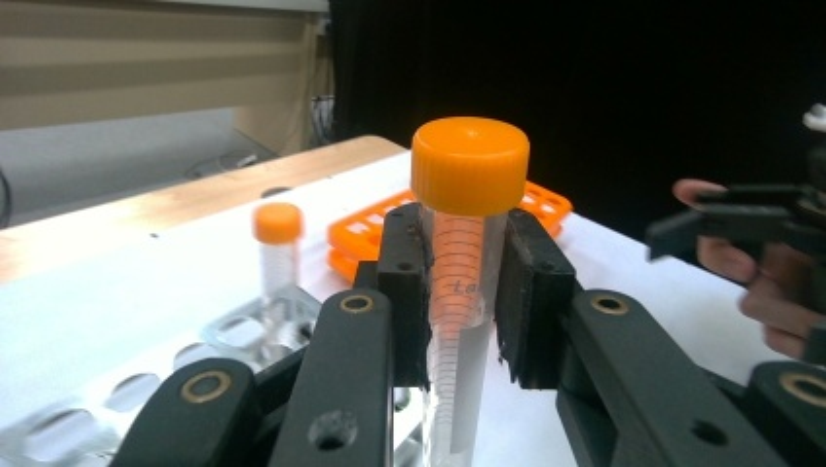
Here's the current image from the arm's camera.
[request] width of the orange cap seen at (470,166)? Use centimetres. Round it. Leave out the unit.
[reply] 2
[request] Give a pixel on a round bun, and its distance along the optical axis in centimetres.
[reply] Not found
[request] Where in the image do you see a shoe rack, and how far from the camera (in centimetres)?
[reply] No shoe rack in view
